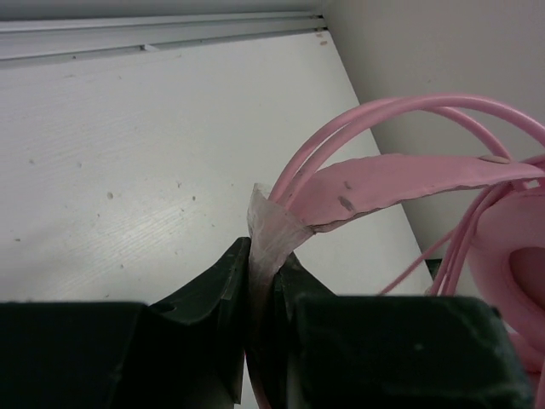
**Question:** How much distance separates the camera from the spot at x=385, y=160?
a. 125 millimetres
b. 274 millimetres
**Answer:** a

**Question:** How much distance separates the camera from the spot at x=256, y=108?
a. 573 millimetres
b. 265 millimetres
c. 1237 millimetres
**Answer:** a

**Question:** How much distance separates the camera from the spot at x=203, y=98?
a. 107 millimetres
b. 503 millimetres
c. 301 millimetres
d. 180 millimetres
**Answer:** b

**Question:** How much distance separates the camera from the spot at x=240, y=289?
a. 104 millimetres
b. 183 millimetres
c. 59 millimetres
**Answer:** a

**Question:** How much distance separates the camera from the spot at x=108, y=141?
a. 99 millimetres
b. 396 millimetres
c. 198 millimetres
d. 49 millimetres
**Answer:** b

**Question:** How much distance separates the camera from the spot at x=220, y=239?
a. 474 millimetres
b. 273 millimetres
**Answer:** a

